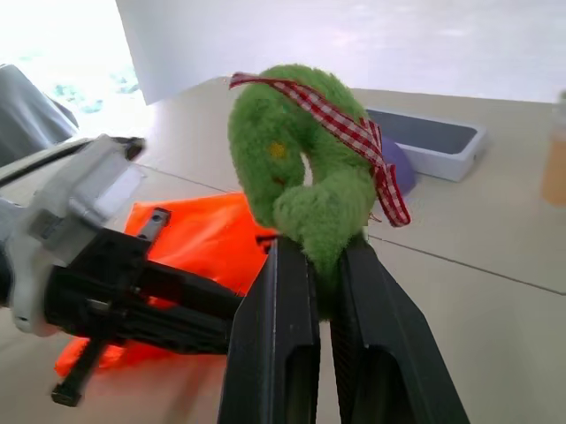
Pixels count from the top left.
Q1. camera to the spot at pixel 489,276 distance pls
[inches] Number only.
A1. 10.2

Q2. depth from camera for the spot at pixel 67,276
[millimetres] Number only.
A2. 160

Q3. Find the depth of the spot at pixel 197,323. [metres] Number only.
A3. 0.174

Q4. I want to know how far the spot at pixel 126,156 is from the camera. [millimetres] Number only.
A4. 161

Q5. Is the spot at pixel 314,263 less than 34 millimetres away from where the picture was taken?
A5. no

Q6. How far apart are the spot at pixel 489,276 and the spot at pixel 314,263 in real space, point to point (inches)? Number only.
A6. 9.4

